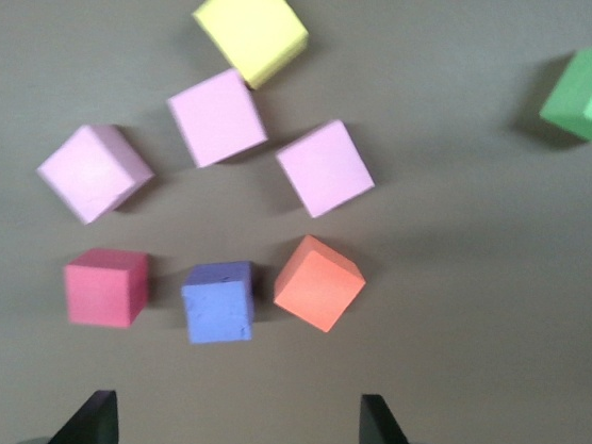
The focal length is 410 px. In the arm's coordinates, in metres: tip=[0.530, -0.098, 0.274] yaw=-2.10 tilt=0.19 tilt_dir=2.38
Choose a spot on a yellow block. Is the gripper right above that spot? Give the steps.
Yellow block: at (258, 34)
Spot straight below the gripper: (266, 248)
Gap right in the image ≈ -0.002 m
Gap up in the image ≈ 0.188 m
Image right, in the arm's axes = (cos(yaw), sin(yaw)) = (cos(-2.10), sin(-2.10)) = (-0.505, -0.863)
Image up, in the arm's axes = (-sin(yaw), cos(yaw)) = (0.863, -0.505)
Move = gap right * image right + gap up * image up = -0.002 * (-0.505, -0.863) + 0.188 * (0.863, -0.505) = (0.163, -0.093) m
Goal = tip + move = (0.530, -0.098) + (0.163, -0.093) = (0.693, -0.191) m
Distance to move = sqrt(0.163^2 + (-0.093)^2) = 0.188 m
Lined up (within 0.02 m)? 0.188 >= 0.02, so no
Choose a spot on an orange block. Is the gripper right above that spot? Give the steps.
Orange block: at (319, 281)
Spot straight below the gripper: (266, 248)
Gap right in the image ≈ 0.050 m
Gap up in the image ≈ -0.017 m
Image right, in the arm's axes = (cos(yaw), sin(yaw)) = (cos(-2.10), sin(-2.10)) = (-0.505, -0.863)
Image up, in the arm's axes = (-sin(yaw), cos(yaw)) = (0.863, -0.505)
Move = gap right * image right + gap up * image up = 0.050 * (-0.505, -0.863) + (-0.017) * (0.863, -0.505) = (-0.040, -0.035) m
Goal = tip + move = (0.530, -0.098) + (-0.040, -0.035) = (0.490, -0.133) m
Distance to move = sqrt((-0.040)^2 + (-0.035)^2) = 0.053 m
Lined up (within 0.02 m)? 0.053 >= 0.02, so no
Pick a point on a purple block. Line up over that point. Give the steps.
Purple block: at (322, 164)
Spot straight below the gripper: (266, 248)
Gap right in the image ≈ 0.049 m
Gap up in the image ≈ 0.088 m
Image right, in the arm's axes = (cos(yaw), sin(yaw)) = (cos(-2.10), sin(-2.10)) = (-0.505, -0.863)
Image up, in the arm's axes = (-sin(yaw), cos(yaw)) = (0.863, -0.505)
Move = gap right * image right + gap up * image up = 0.049 * (-0.505, -0.863) + 0.088 * (0.863, -0.505) = (0.051, -0.087) m
Goal = tip + move = (0.530, -0.098) + (0.051, -0.087) = (0.581, -0.185) m
Distance to move = sqrt(0.051^2 + (-0.087)^2) = 0.101 m
Lined up before the move (within 0.02 m)? 0.101 >= 0.02, so no
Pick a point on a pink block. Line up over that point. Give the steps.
Pink block: at (95, 170)
Spot straight below the gripper: (266, 248)
Gap right in the image ≈ -0.145 m
Gap up in the image ≈ 0.085 m
Image right, in the arm's axes = (cos(yaw), sin(yaw)) = (cos(-2.10), sin(-2.10)) = (-0.505, -0.863)
Image up, in the arm's axes = (-sin(yaw), cos(yaw)) = (0.863, -0.505)
Move = gap right * image right + gap up * image up = -0.145 * (-0.505, -0.863) + 0.085 * (0.863, -0.505) = (0.147, 0.082) m
Goal = tip + move = (0.530, -0.098) + (0.147, 0.082) = (0.677, -0.016) m
Distance to move = sqrt(0.147^2 + 0.082^2) = 0.168 m
Lined up before the move (within 0.02 m)? 0.168 >= 0.02, so no
